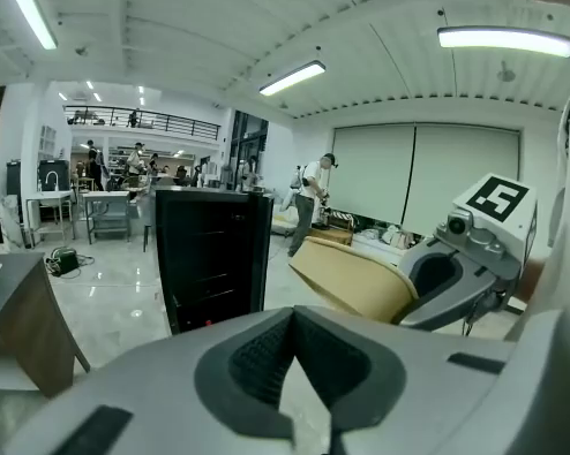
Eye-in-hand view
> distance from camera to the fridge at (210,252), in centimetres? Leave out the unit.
75.8
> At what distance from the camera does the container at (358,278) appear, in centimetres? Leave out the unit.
12.8
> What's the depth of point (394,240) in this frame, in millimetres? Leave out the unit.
2719
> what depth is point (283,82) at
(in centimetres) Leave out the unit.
201.9
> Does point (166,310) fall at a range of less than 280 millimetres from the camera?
No
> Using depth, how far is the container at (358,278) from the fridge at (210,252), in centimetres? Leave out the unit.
74.7
